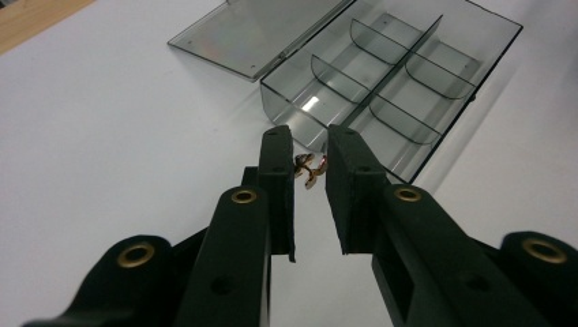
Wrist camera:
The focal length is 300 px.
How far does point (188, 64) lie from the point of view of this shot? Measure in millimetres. about 279 mm
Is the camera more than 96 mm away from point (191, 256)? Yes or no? no
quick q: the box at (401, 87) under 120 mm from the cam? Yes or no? no
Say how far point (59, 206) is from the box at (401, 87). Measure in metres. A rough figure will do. about 0.29 m
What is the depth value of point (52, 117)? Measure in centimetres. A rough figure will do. about 25 cm
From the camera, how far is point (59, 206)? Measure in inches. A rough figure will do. about 9 in
